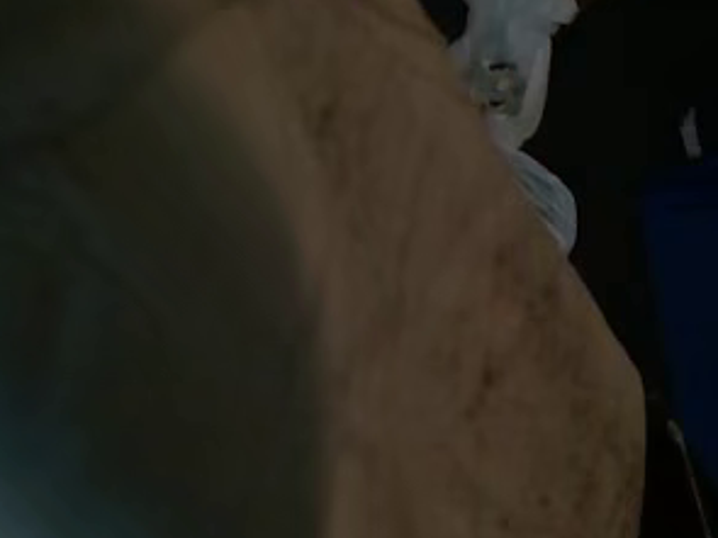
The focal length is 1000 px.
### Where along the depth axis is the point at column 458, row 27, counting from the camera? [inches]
25.4 in

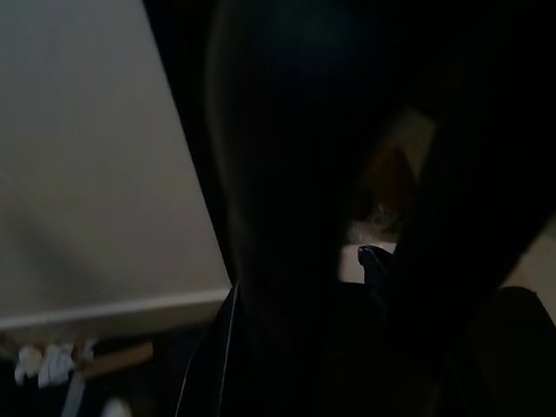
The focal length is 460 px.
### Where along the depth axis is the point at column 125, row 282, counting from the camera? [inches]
32.4 in

